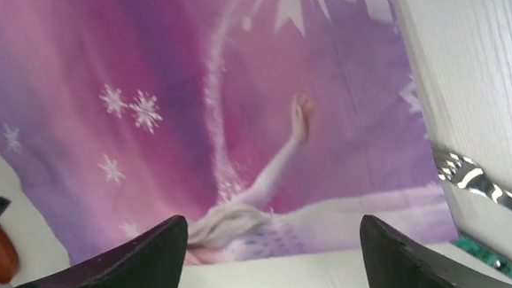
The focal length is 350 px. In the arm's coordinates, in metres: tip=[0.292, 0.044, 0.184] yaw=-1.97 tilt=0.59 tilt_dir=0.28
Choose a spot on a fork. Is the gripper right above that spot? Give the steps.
Fork: pixel (457, 168)
Going straight down, the gripper lands at: (354, 119)
Gap right in the image ~ 0.086 m
Gap up in the image ~ -0.032 m
Image right, in the arm's axes = (cos(yaw), sin(yaw)) = (cos(-1.97), sin(-1.97)) = (-0.389, -0.921)
Image up, in the arm's axes = (-sin(yaw), cos(yaw)) = (0.921, -0.389)
Move = gap right * image right + gap up * image up = 0.086 * (-0.389, -0.921) + (-0.032) * (0.921, -0.389) = (-0.063, -0.067) m
Goal = tip + move = (0.292, 0.044) + (-0.063, -0.067) = (0.229, -0.023) m
Length of the move = sqrt((-0.063)**2 + (-0.067)**2) = 0.092 m
Lined up (within 0.02 m)? 0.092 >= 0.02, so no
